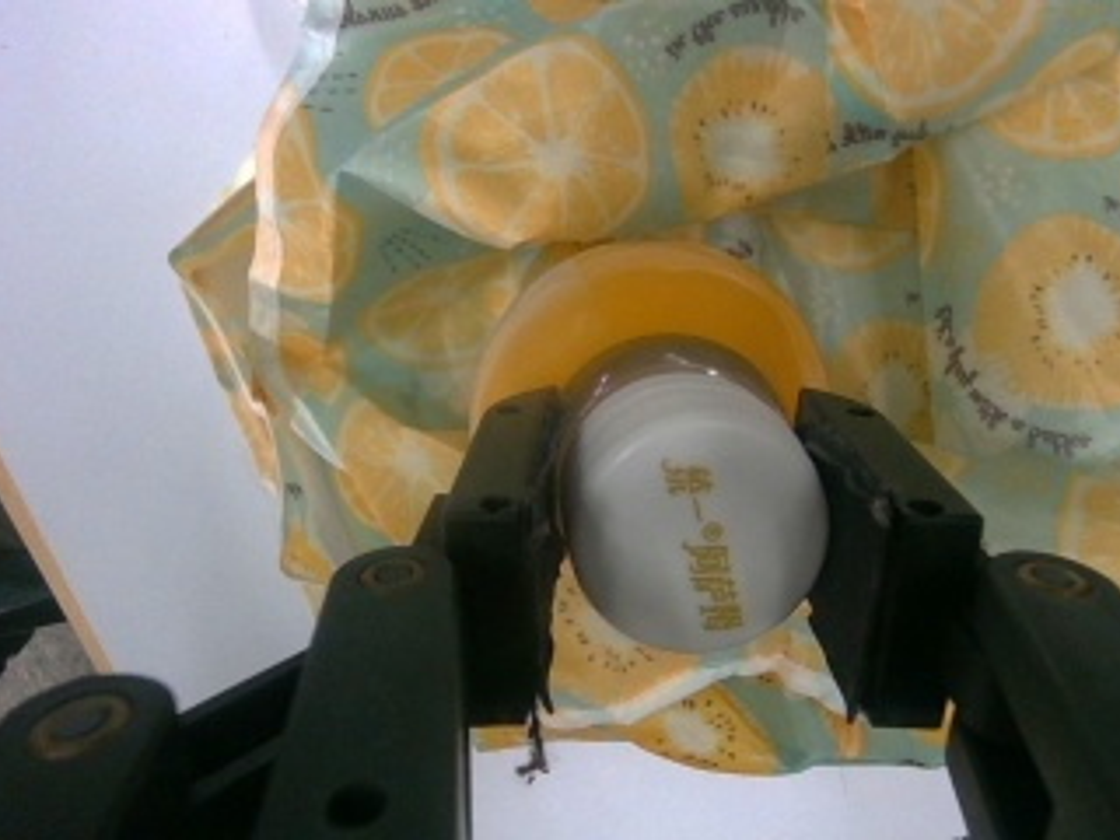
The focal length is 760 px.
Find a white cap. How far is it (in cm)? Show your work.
Pixel: (691, 502)
Edge pixels: (696, 376), (696, 649)
Span in the image = 649 − 376 = 273 px
Physical span ≈ 3.2 cm
Depth = focal length × physical span ÷ span in the image = 760 × 3.2 ÷ 273 = 8.9 cm
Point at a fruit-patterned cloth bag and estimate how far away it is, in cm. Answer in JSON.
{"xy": [1020, 183], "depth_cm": 18.6}
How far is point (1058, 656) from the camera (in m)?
0.061
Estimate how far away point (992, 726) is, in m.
0.071
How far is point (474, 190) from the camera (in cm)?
14.9
